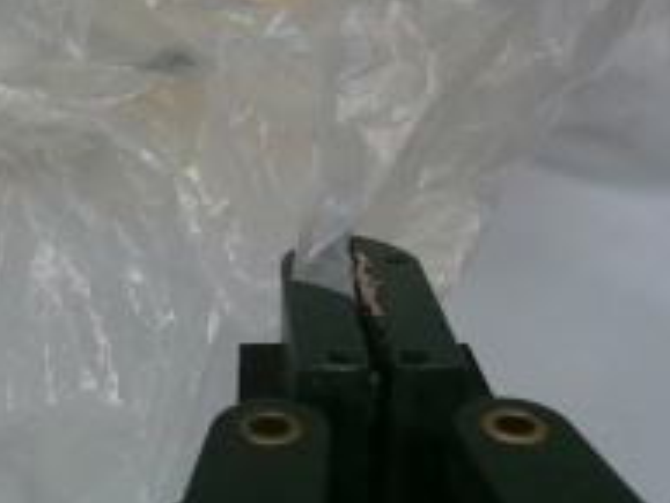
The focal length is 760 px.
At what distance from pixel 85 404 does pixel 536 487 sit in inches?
5.69

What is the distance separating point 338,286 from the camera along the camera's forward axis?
0.332ft

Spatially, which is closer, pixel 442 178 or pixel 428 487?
pixel 428 487

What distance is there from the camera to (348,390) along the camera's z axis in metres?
0.079

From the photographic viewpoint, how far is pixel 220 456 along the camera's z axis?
6.7 centimetres

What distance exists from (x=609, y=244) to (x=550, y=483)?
0.186 m

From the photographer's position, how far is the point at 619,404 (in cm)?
21.0

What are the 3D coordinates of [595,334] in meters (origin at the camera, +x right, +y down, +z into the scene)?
(0.073, 0.023, 0.221)

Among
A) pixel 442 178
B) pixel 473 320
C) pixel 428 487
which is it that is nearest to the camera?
pixel 428 487

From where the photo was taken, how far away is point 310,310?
0.295 feet

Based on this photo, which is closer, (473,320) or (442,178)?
(442,178)

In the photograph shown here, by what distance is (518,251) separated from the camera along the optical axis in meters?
0.236

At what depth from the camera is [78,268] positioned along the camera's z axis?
0.192 metres

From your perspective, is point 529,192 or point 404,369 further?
point 529,192

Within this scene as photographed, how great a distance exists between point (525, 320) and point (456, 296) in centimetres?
2.1

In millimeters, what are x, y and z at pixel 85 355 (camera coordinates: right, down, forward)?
(-63, 26, 187)

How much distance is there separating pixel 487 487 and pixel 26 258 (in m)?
0.166

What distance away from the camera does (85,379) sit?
0.185 m

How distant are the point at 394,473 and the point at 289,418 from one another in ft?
0.044

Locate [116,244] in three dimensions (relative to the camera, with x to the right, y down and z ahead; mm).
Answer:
(-56, -2, 189)

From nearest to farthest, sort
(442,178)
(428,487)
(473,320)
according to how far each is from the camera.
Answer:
1. (428,487)
2. (442,178)
3. (473,320)

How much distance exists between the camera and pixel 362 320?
90mm

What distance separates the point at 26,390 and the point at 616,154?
195mm
